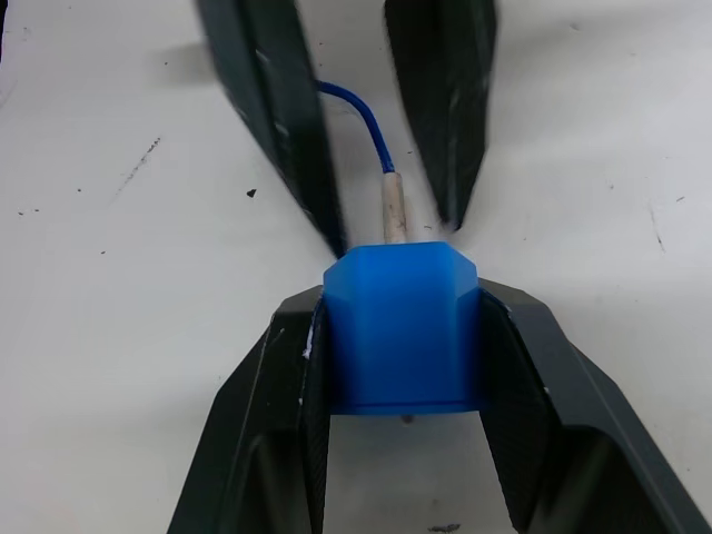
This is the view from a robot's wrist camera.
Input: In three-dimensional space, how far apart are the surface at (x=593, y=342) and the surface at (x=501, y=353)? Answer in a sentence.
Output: I get 3.6 cm.
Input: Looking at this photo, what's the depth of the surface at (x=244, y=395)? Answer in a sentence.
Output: The depth is 6.3 cm.
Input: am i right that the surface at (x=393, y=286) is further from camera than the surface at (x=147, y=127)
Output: No
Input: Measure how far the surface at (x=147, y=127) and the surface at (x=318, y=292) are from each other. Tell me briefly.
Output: Approximately 7.3 cm.
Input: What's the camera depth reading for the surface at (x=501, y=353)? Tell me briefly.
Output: Around 7.2 cm.
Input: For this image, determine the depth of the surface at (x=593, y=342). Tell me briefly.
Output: 9.4 cm, roughly.
